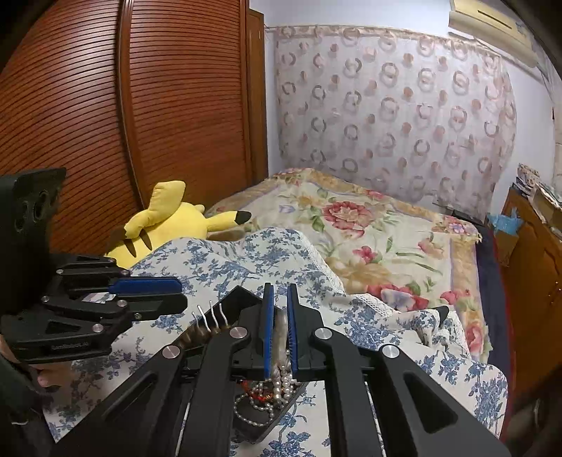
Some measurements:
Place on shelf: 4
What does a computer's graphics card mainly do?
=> It processes and produces the images shown on the screen.
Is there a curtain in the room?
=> Yes, there is.
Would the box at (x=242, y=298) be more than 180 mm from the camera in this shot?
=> Yes
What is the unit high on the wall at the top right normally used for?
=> Cooling the room's air
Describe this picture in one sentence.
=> A black gripper reaches over a bed with floral bedding, where a dark container holds strings of beads and a yellow plush toy lies nearby, with a patterned curtain behind.
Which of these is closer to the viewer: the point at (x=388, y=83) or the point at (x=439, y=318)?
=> The point at (x=439, y=318)
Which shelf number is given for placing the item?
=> Shelf 4
